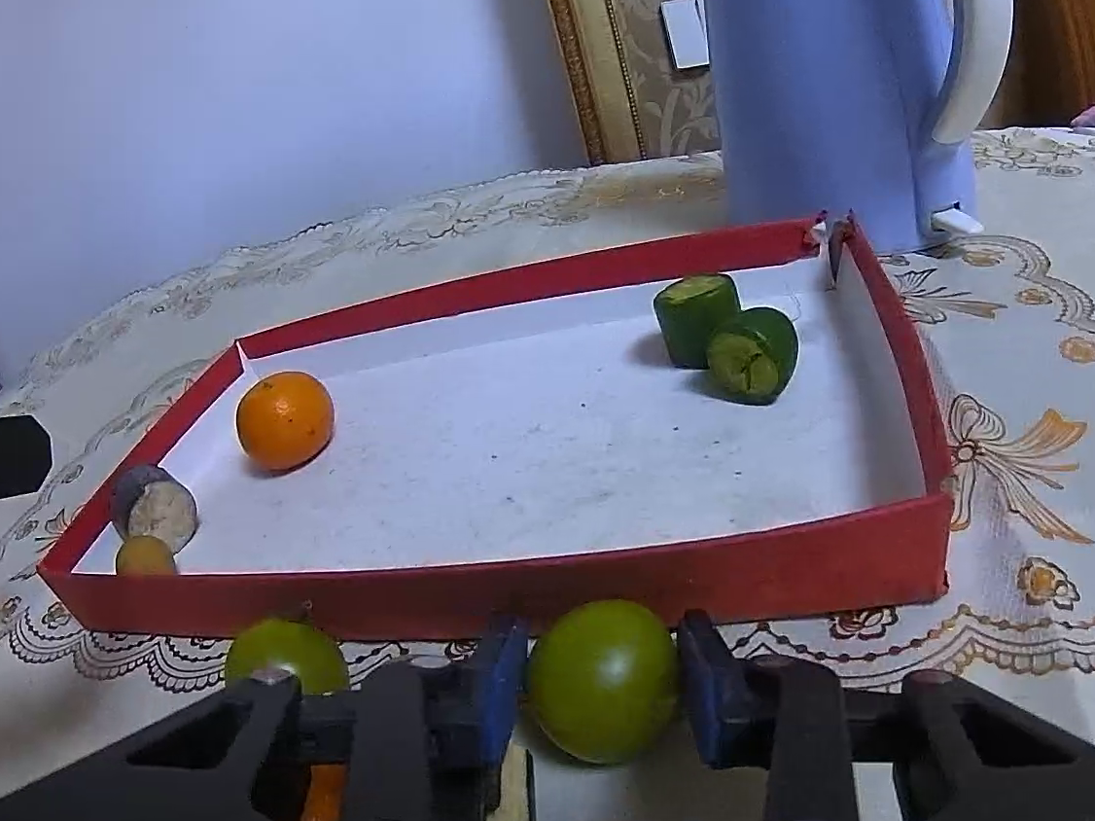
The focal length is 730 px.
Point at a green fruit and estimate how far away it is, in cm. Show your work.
Location: (606, 668)
Opposite edges: (602, 600), (602, 764)
Apparent size = 764 - 600 = 164 px
True size ≈ 3.6 cm
Distance = focal length · true size / apparent size = 730 · 3.6 / 164 = 16.0 cm
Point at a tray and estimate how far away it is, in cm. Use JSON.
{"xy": [524, 458], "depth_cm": 26.2}
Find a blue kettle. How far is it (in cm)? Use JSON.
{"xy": [854, 98], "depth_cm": 30.6}
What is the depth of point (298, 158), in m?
0.930
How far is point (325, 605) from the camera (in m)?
0.189
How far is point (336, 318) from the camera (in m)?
0.356
